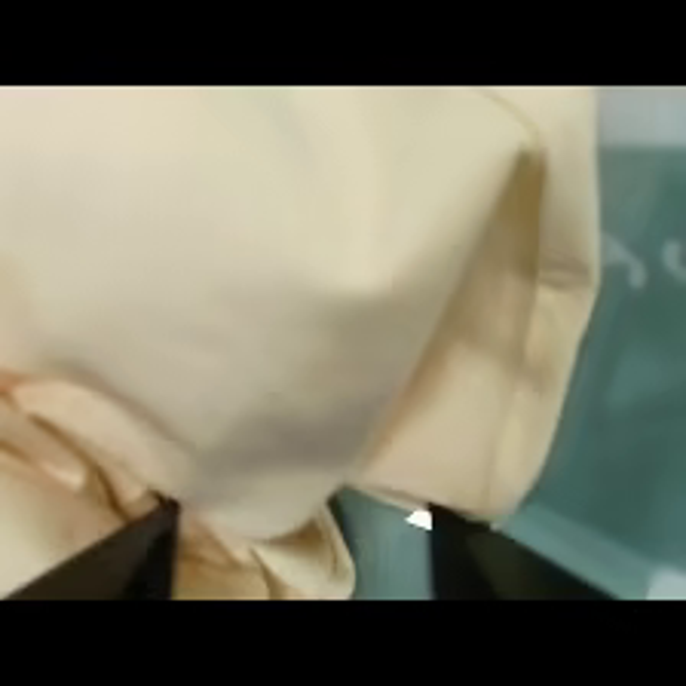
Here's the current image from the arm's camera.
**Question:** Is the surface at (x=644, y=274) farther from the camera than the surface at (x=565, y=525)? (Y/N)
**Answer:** N

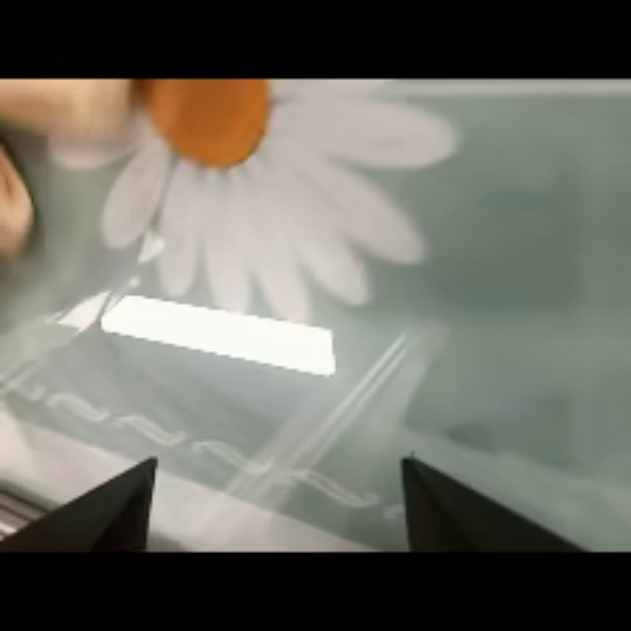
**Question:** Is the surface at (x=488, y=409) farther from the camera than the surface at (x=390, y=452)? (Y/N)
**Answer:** N

